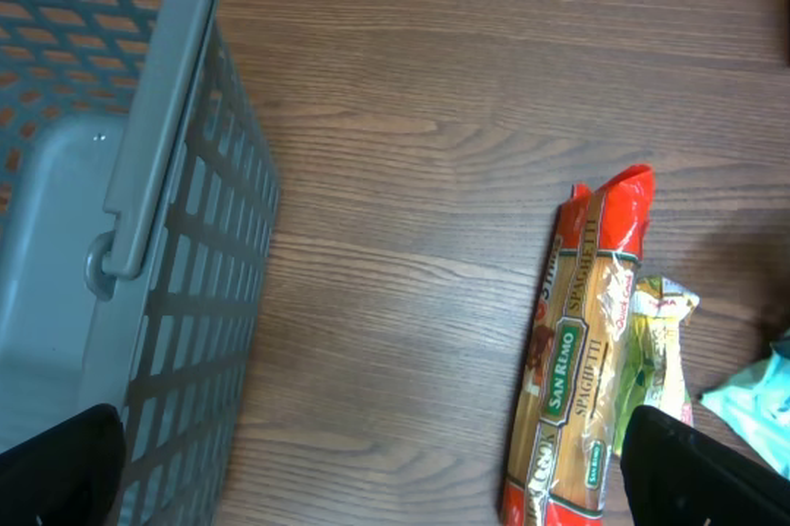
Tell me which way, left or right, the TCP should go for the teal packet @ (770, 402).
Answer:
Right
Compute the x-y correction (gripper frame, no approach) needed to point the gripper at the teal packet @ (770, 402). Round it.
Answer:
Right by 30 centimetres; down by 17 centimetres
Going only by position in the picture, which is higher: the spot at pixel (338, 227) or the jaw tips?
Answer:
The spot at pixel (338, 227)
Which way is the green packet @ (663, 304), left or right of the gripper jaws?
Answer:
Right
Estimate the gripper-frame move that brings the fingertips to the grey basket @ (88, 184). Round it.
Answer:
Left by 26 centimetres; down by 6 centimetres; forward by 36 centimetres
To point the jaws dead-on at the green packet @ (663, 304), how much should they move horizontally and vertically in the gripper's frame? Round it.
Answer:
Right by 22 centimetres; down by 11 centimetres
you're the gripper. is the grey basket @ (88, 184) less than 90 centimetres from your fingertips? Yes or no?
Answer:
Yes
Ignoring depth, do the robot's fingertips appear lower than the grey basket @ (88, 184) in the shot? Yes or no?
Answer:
Yes
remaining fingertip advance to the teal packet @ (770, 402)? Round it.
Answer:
Around 20 centimetres
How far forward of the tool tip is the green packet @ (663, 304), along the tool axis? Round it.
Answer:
Around 23 centimetres
